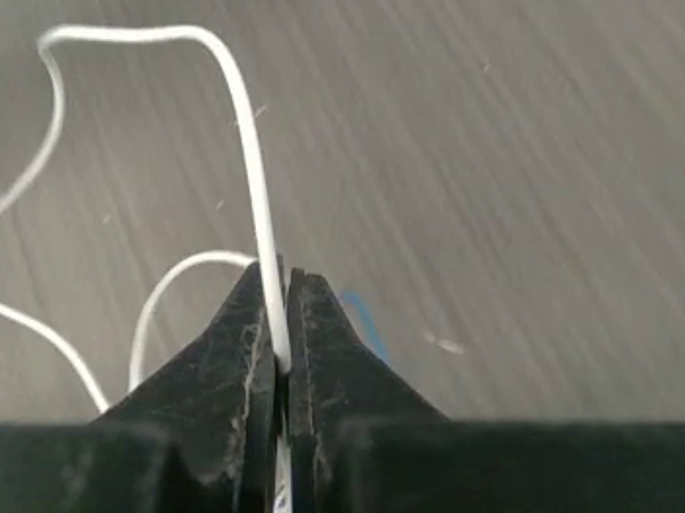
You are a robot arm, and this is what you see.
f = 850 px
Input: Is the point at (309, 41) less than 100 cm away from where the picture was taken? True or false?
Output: true
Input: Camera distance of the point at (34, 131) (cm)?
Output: 55.2
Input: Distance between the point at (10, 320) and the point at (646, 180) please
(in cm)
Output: 39.2
